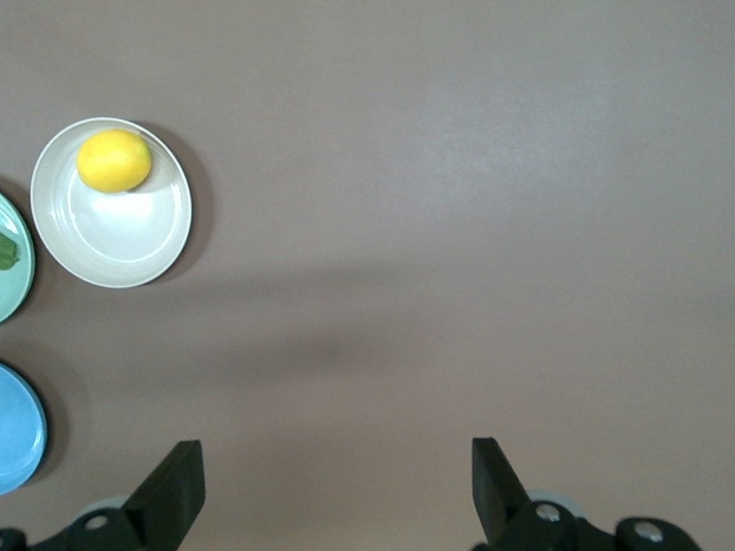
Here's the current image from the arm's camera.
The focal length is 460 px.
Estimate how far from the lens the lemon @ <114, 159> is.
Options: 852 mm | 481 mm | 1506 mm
481 mm
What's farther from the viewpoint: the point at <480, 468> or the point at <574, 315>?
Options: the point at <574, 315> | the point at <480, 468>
the point at <574, 315>
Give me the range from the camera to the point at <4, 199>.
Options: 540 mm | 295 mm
540 mm
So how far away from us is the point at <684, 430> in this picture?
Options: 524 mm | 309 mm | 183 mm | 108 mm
524 mm
